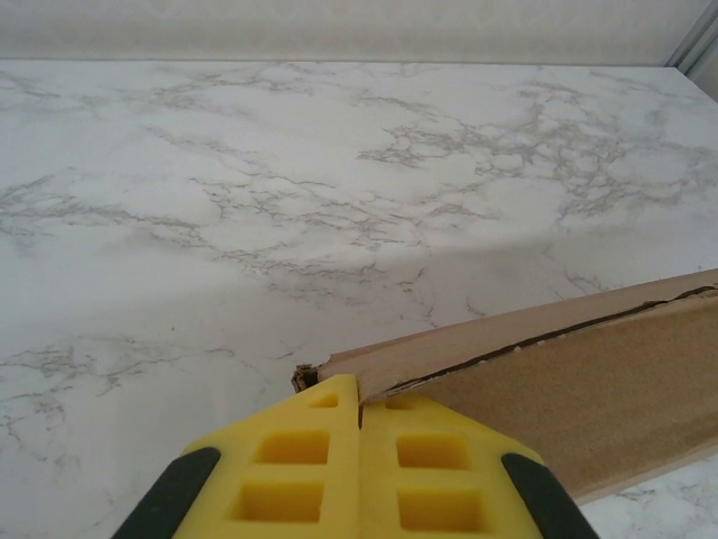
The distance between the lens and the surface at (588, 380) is 12.8 centimeters.
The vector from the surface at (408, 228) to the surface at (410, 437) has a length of 31.3 centimeters.
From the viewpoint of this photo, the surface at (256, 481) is 5.8 centimeters away.
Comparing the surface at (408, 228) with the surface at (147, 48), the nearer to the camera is the surface at (408, 228).
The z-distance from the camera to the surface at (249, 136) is 41.3 centimeters.
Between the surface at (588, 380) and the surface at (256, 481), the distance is 10.8 centimeters.
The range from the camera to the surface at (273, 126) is 42.8 centimeters.
